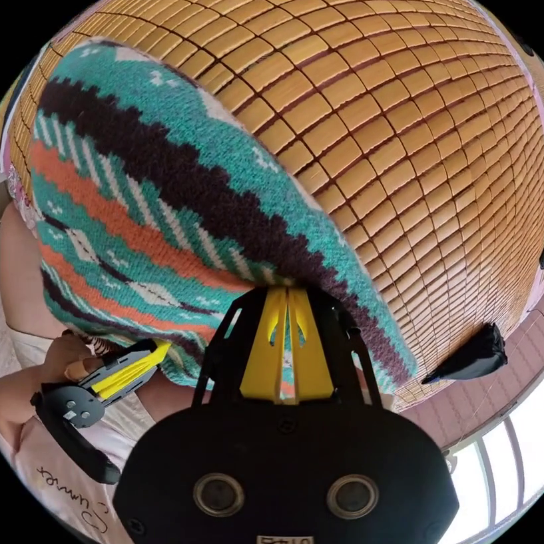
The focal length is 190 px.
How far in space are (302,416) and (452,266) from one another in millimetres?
236

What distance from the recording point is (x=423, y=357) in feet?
0.85

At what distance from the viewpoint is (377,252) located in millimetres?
147

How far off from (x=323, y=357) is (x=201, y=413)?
0.05 m

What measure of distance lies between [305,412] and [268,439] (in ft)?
0.04

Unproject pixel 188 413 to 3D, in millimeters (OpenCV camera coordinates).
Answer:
(-27, 44, 45)

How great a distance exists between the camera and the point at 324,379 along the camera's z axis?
6.0 cm

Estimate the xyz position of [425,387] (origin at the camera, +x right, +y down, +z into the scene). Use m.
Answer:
(0.450, 0.342, 0.368)

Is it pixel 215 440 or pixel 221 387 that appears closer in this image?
pixel 215 440

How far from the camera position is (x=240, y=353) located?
0.236 feet

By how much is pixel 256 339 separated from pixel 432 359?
0.41 meters

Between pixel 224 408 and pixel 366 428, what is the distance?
0.04 m

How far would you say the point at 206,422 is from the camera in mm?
43

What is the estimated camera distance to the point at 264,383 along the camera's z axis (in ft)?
0.20

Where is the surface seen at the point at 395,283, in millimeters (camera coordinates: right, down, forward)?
(126, 11, 165)

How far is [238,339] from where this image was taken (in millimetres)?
78

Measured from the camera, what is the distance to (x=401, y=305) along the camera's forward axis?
18.1 centimetres

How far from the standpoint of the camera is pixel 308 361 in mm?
68
